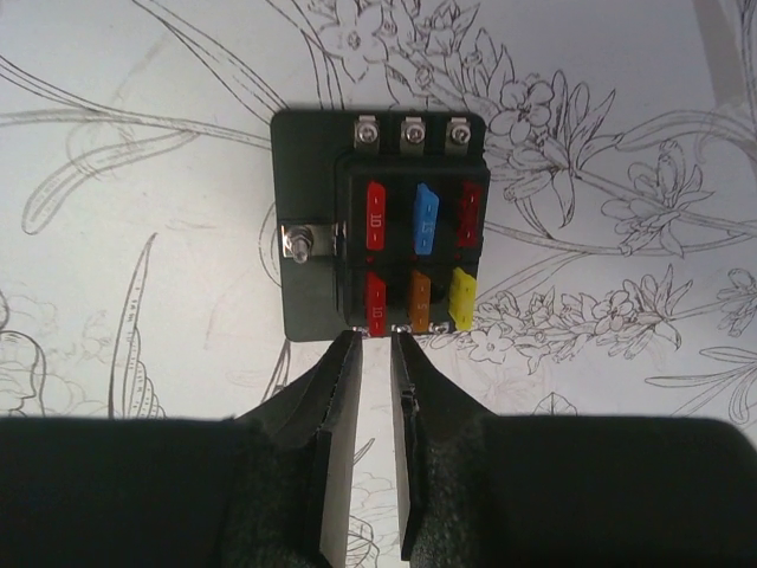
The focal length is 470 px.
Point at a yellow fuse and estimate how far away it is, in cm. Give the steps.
Position in the image: (464, 283)
Edges: (459, 329), (464, 271)
Size in the image = √((464 − 459)² + (329 − 271)²) = 58 px
Real size ≈ 2.0 cm
Depth = focal length × real size / size in the image = 470 × 2.0 / 58 = 16.2 cm
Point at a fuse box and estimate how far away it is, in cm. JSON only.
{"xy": [382, 192], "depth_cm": 13.7}
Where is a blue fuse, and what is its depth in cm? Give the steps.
Position in the image: (427, 201)
Edges: (424, 254), (427, 186)
Size in the image = √((427 − 424)² + (254 − 186)²) = 68 px
Real size ≈ 2.0 cm
Depth = focal length × real size / size in the image = 470 × 2.0 / 68 = 13.8 cm
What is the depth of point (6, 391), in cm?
17.7
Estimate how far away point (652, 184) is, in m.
0.179
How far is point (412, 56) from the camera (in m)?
0.146
